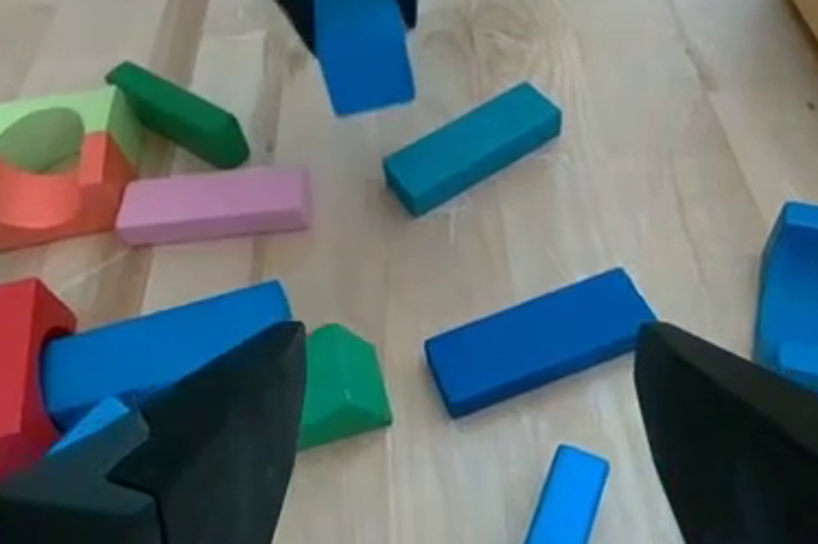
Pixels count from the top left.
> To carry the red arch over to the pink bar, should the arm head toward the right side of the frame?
yes
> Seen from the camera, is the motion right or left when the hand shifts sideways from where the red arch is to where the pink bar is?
right
